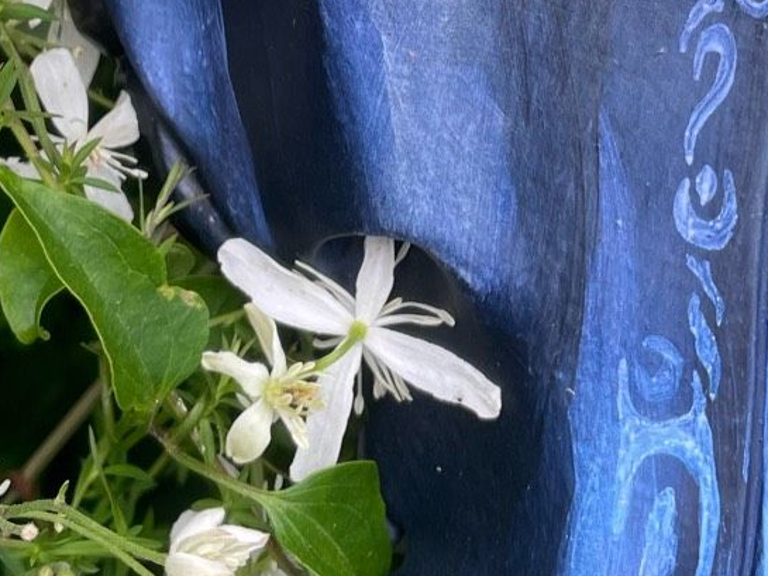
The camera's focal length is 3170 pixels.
Input: So is the clematis flower seen at (x=357, y=338) further from the camera than 0.2 m, would you say?
Output: Yes
Input: how far between the surface at (x=479, y=466) and the clematis flower seen at (x=357, y=338)
Output: I'd say 0.020 m.
Input: Need depth of the surface at (x=479, y=271) from the camera.
Output: 0.296 m.
Input: The surface at (x=479, y=271) from the surface at (x=706, y=416), distance?
Output: The distance is about 0.026 m.
Input: Estimate how far from the lens the surface at (x=706, y=416) is.
Output: Roughly 0.298 m from the viewpoint.
Input: From this vantage point, how far off is the surface at (x=624, y=562)?
Output: Somewhere near 0.295 m.
